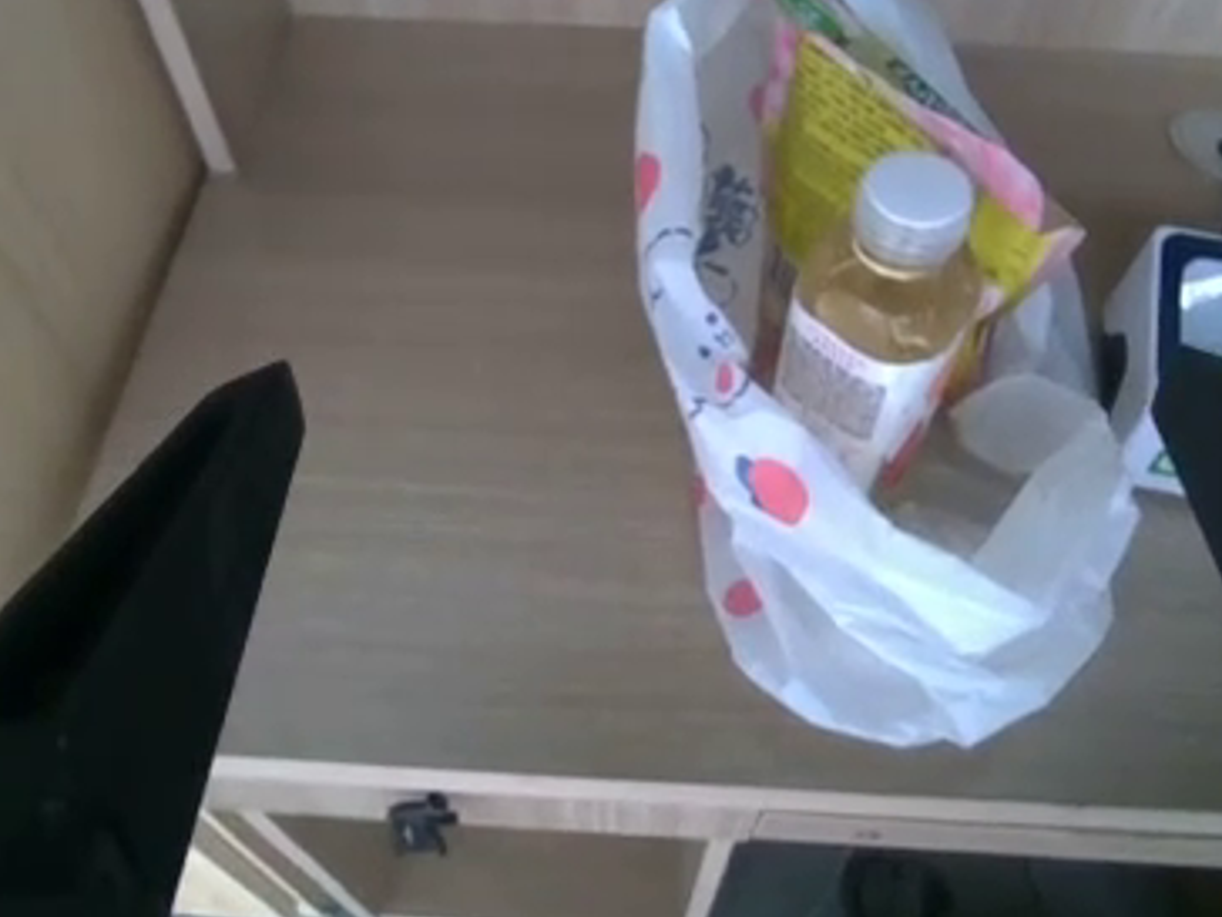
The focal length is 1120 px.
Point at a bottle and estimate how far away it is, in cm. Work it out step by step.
Location: (884, 290)
Opposite edges: (799, 278), (959, 347)
Size in the image = sqrt((959 - 799)**2 + (347 - 278)**2) = 174 px
Actual size ~ 6.4 cm
Depth = focal length * actual size / size in the image = 1120 * 6.4 / 174 = 41.2 cm
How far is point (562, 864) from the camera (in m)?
0.990
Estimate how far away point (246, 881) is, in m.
0.865
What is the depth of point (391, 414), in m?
0.537
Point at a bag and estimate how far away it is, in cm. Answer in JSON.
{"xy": [908, 636], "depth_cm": 40.1}
